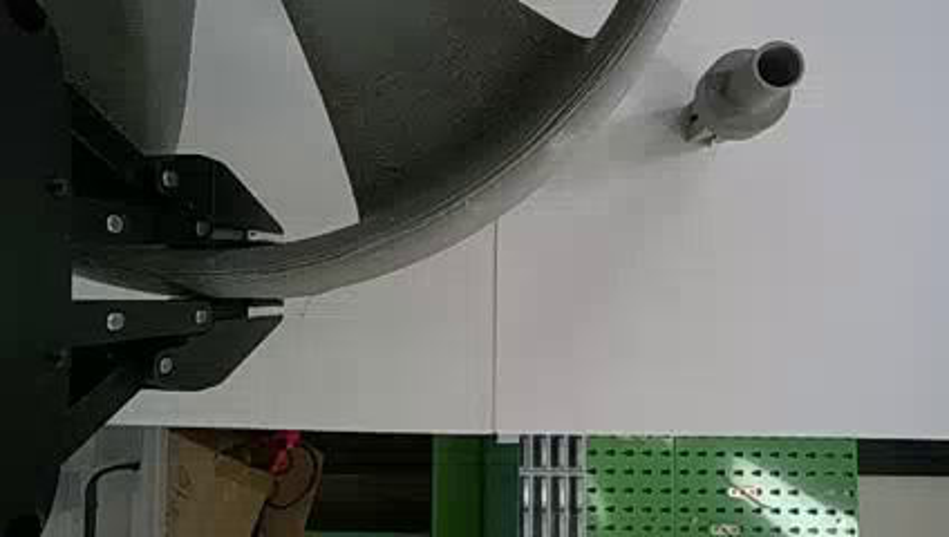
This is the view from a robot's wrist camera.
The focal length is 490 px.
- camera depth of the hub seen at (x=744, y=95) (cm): 35.9
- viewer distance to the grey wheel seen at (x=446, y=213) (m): 0.119
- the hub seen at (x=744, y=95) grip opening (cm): 6.6
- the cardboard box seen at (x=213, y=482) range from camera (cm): 74.3
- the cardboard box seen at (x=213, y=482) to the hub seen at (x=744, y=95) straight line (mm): 853
